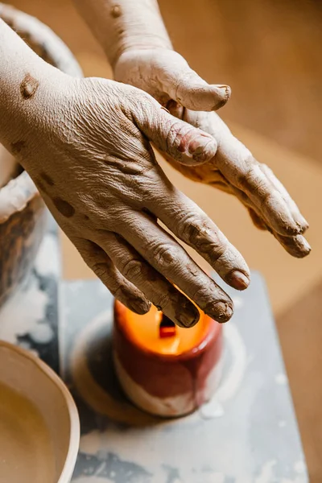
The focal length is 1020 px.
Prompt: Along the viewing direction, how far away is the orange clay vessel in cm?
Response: 72.7 cm or so.

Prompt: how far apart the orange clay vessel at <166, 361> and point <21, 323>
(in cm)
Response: That's roughly 14.7 cm.

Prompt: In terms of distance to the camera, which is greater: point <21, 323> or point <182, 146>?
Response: The farther one is point <21, 323>.

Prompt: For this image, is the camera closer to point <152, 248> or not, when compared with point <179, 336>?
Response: yes

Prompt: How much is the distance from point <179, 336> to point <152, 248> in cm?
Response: Around 14.0 cm.

